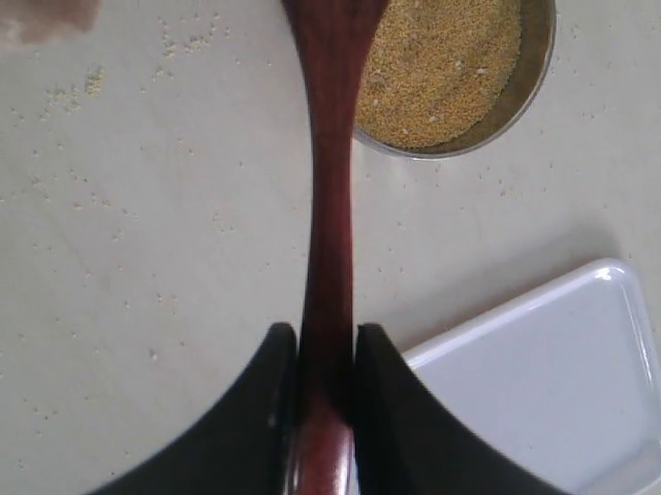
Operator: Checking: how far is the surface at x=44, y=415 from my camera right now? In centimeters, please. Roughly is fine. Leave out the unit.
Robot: 29
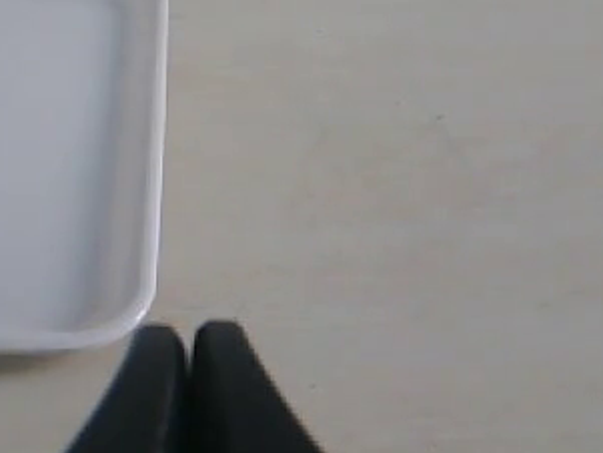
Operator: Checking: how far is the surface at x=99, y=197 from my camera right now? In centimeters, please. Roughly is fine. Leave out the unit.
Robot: 39
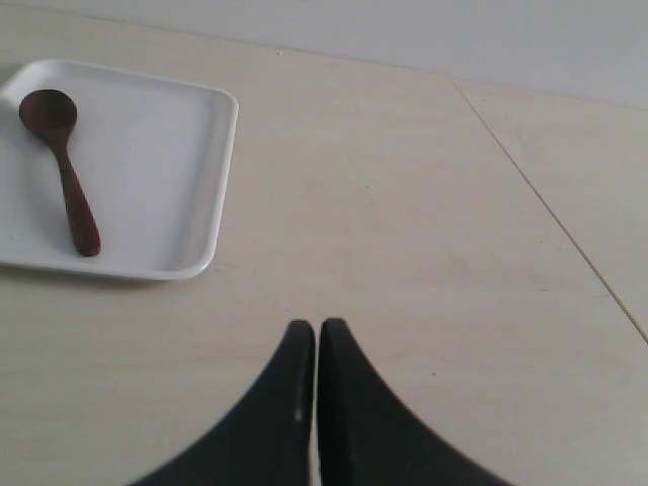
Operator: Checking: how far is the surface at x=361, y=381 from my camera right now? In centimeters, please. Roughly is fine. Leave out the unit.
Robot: 9
